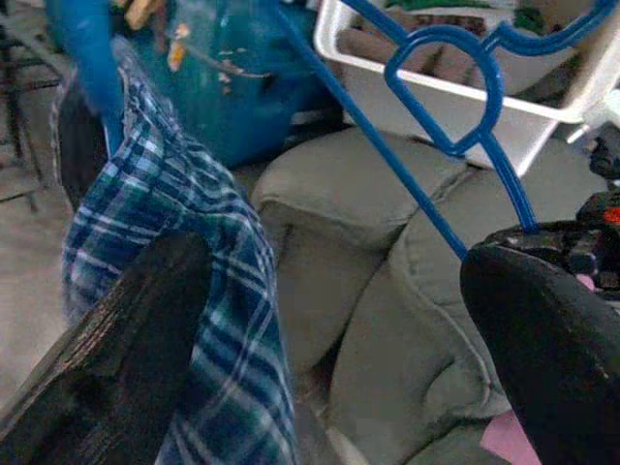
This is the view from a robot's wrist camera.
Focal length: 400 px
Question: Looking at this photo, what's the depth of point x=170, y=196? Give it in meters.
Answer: 0.118

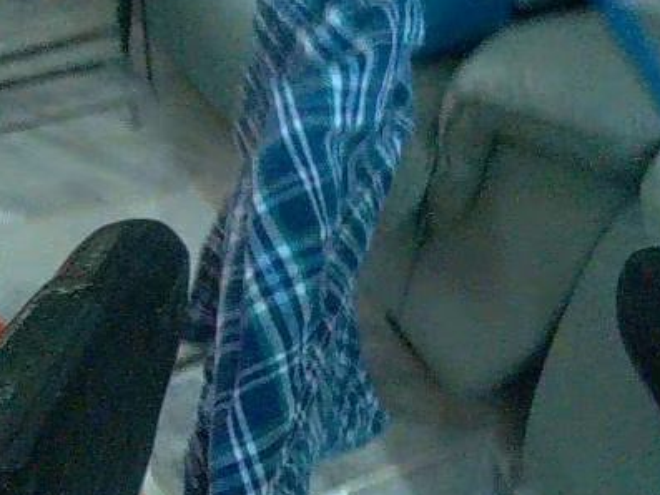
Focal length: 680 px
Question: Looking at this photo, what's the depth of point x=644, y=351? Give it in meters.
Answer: 0.092

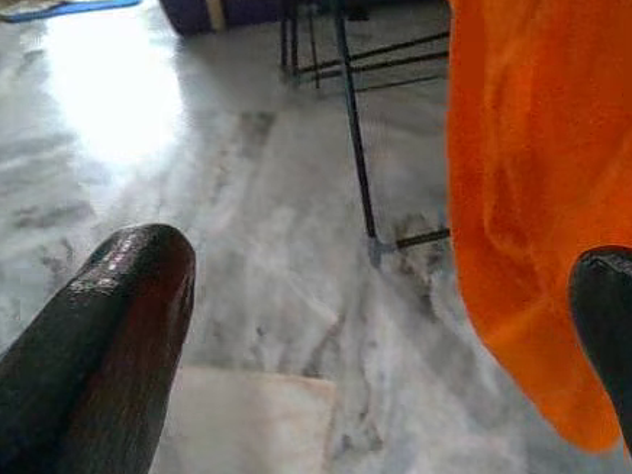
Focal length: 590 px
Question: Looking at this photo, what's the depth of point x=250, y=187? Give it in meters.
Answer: 1.373

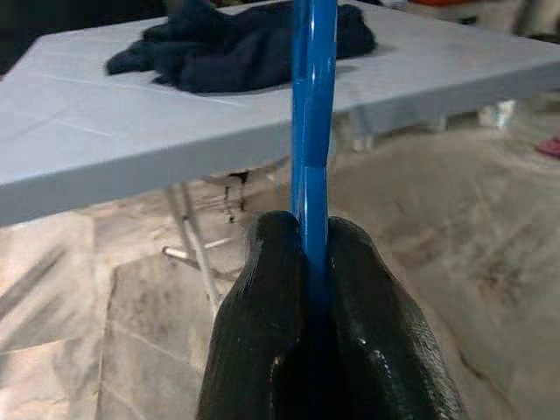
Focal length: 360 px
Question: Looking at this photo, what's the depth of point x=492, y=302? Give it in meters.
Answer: 1.000

